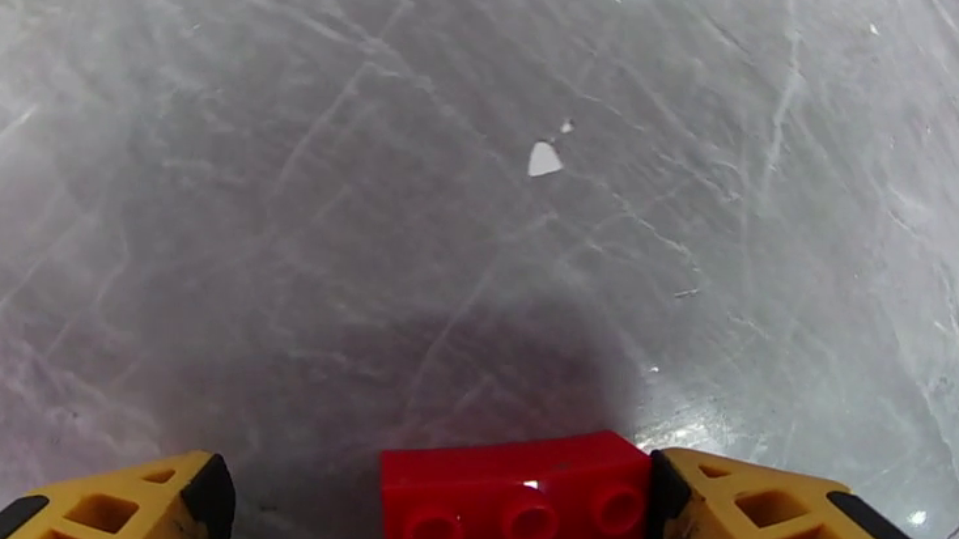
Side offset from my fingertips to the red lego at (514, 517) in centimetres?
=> Right: 1.0 centimetres
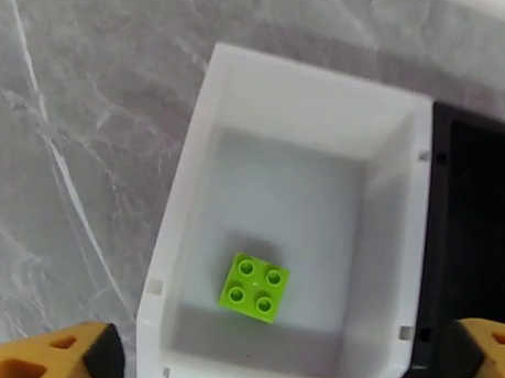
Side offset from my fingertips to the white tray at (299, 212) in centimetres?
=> Right: 0.7 centimetres
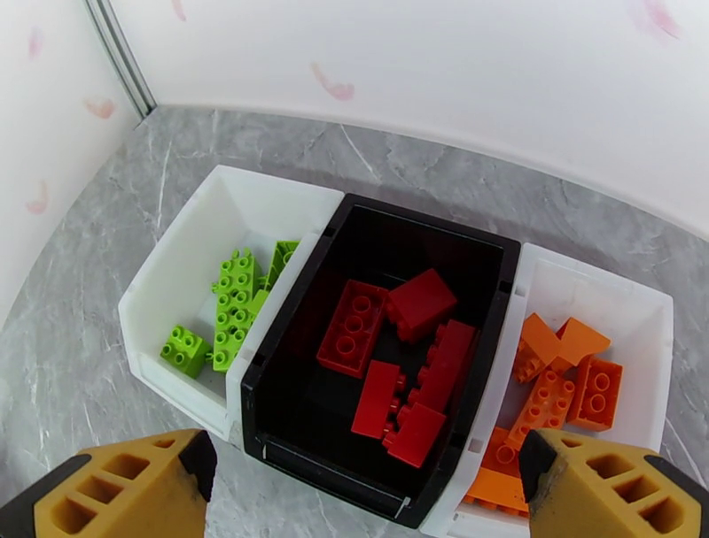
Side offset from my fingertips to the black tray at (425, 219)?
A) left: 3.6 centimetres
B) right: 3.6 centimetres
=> B
